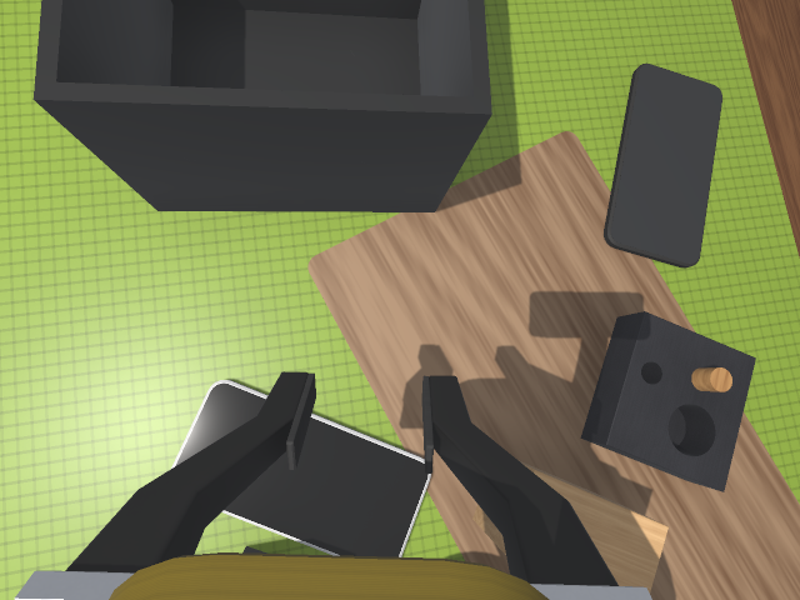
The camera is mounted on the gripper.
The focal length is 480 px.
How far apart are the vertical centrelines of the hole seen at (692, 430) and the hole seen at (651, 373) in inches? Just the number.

1.7

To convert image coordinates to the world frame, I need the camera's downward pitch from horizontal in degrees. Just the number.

79

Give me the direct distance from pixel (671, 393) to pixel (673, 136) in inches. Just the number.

7.5

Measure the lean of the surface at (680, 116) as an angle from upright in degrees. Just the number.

90

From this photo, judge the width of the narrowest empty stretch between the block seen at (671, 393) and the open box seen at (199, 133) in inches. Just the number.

5.8

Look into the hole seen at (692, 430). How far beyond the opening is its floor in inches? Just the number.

1.0

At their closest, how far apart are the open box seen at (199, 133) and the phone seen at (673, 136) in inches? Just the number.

4.9

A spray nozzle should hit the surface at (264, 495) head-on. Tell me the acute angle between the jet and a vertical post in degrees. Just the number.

0

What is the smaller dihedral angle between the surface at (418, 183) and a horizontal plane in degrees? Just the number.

90

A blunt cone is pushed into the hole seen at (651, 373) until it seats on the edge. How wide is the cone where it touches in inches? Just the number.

0.6

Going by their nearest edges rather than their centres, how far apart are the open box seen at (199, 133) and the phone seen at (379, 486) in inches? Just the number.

4.3

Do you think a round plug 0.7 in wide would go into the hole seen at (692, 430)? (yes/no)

yes

